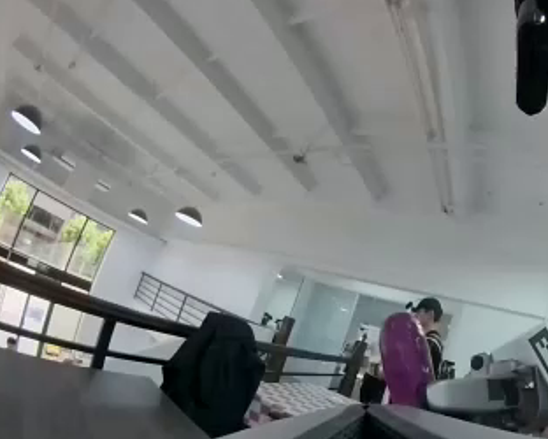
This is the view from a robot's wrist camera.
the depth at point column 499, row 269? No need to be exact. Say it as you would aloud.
two hundred thirty-nine centimetres
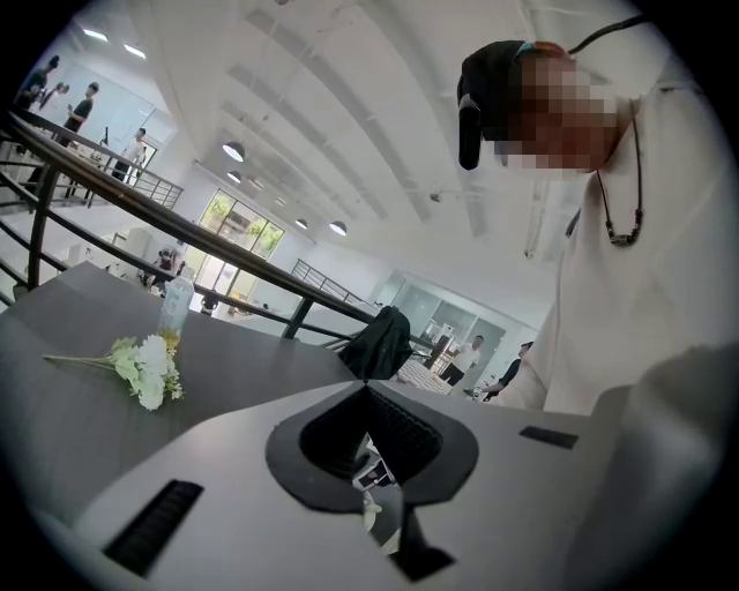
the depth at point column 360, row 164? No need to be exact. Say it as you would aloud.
three hundred thirty-seven centimetres
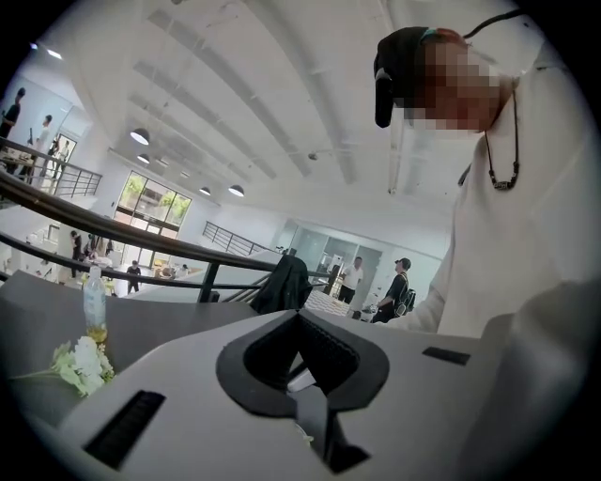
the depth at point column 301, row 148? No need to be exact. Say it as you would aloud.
three hundred twenty-two centimetres
